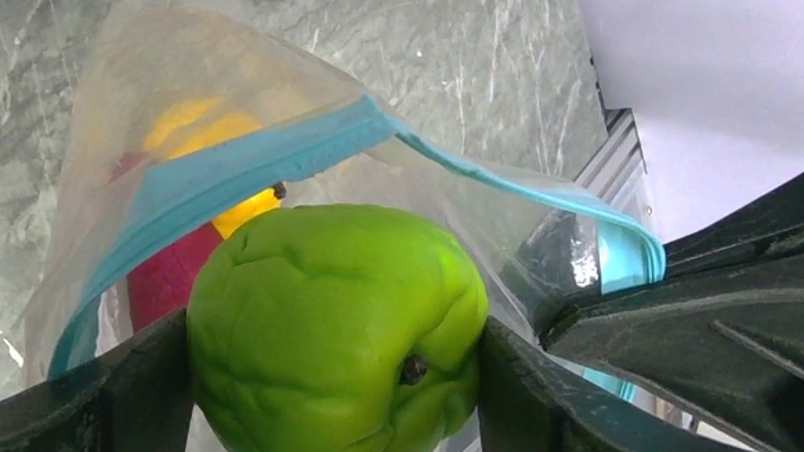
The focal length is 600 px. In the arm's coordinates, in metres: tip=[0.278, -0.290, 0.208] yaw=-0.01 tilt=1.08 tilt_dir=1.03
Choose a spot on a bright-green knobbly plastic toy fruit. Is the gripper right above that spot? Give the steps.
Bright-green knobbly plastic toy fruit: at (337, 306)
Spot straight below the gripper: (338, 321)
Error right in the image ~ -0.027 m
Error up in the image ~ 0.009 m
Image right, in the arm's axes = (cos(yaw), sin(yaw)) = (cos(-0.01), sin(-0.01)) = (1.000, -0.010)
Image up, in the arm's axes = (-sin(yaw), cos(yaw)) = (0.010, 1.000)
Move = error right * image right + error up * image up = -0.027 * (1.000, -0.010) + 0.009 * (0.010, 1.000) = (-0.027, 0.009) m
New position = tip + move = (0.278, -0.290) + (-0.027, 0.009) = (0.251, -0.281) m
Distance to move = sqrt((-0.027)**2 + 0.009**2) = 0.028 m
Lined up (within 0.02 m)? 0.028 >= 0.02, so no
